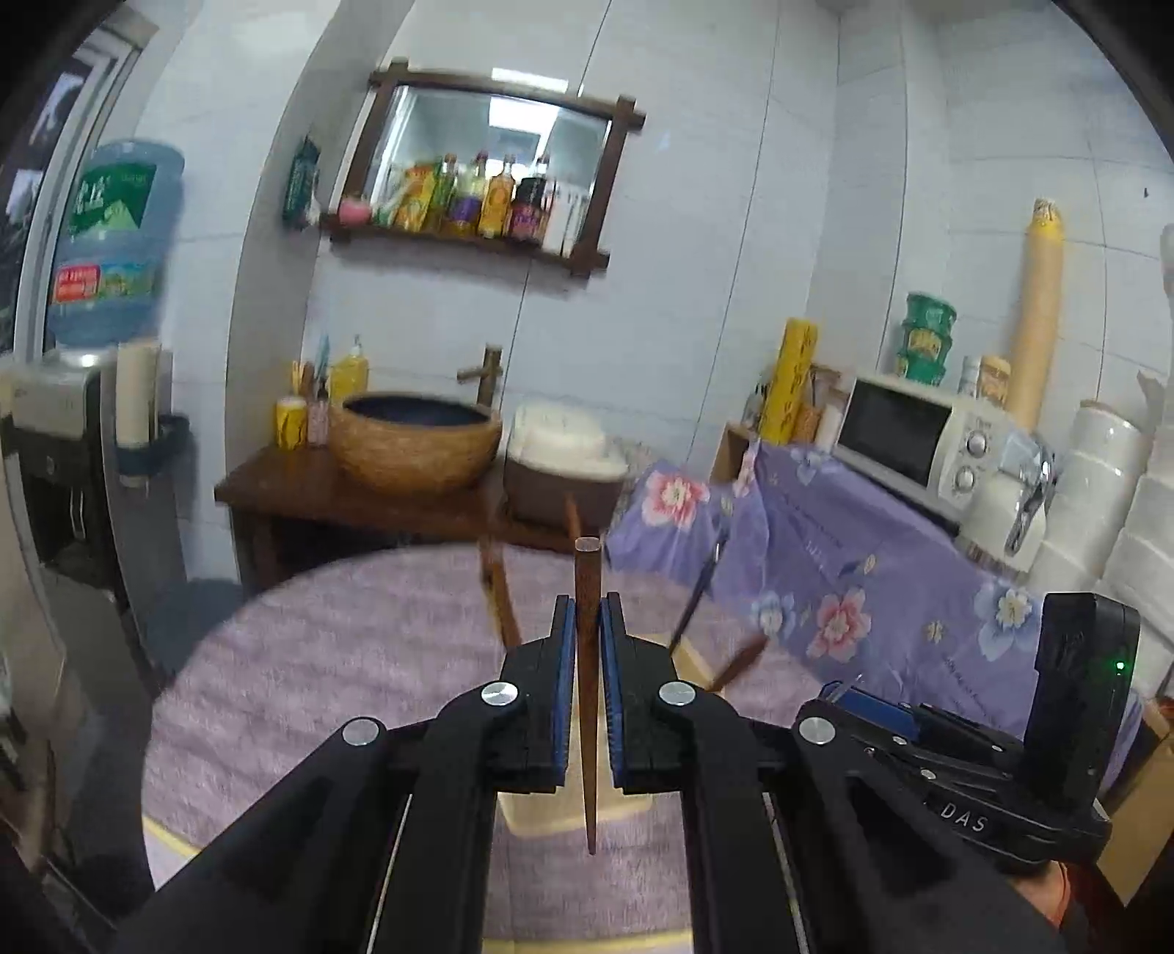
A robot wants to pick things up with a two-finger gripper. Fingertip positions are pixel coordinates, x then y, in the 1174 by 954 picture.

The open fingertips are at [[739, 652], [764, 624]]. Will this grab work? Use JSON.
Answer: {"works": false, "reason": "misses"}

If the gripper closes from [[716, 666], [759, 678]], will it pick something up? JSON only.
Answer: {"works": true}

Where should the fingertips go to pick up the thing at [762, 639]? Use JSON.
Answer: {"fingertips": [[713, 665], [761, 674]]}

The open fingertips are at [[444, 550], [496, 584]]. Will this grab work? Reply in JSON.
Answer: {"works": false, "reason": "slips"}

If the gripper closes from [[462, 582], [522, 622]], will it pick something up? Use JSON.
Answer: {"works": true}

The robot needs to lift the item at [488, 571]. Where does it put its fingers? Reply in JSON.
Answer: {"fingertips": [[455, 574], [533, 630]]}

